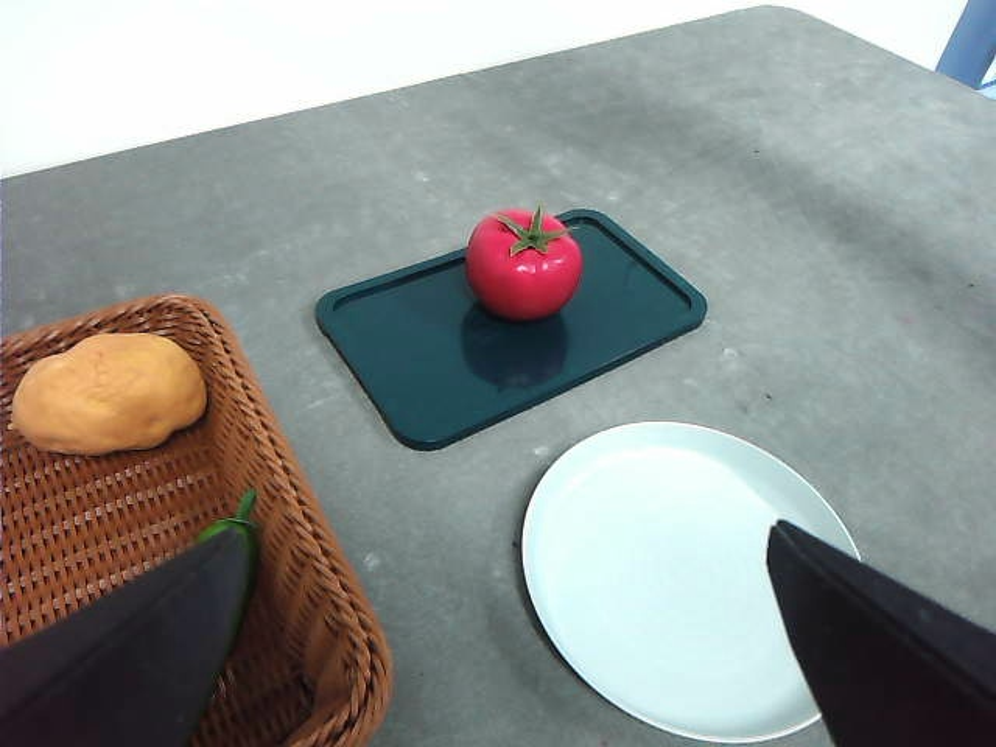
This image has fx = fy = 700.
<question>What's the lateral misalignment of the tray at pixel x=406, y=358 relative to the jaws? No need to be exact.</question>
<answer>left by 3 inches</answer>
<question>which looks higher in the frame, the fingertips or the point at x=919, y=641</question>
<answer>the fingertips</answer>
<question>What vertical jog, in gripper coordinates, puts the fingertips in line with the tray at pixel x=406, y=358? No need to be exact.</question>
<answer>down by 4 inches</answer>
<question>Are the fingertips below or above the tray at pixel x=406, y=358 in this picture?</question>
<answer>below</answer>
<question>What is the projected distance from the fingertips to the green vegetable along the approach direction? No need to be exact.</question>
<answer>8 inches</answer>
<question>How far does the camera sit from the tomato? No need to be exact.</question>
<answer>19 inches</answer>
